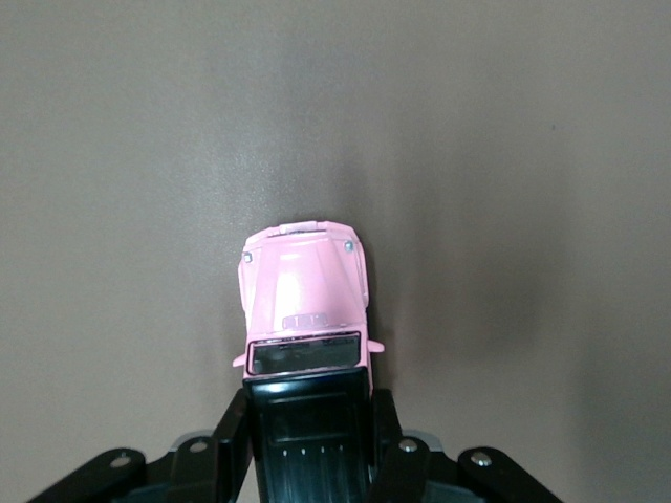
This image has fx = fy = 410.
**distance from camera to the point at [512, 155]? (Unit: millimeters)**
about 178 mm

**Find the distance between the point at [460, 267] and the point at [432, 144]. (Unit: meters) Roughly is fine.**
about 0.06 m

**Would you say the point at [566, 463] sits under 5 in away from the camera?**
no

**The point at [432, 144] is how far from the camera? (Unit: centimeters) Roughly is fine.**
about 18 cm

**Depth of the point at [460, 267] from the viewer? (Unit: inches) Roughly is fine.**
about 7 in

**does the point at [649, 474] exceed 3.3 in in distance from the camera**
yes

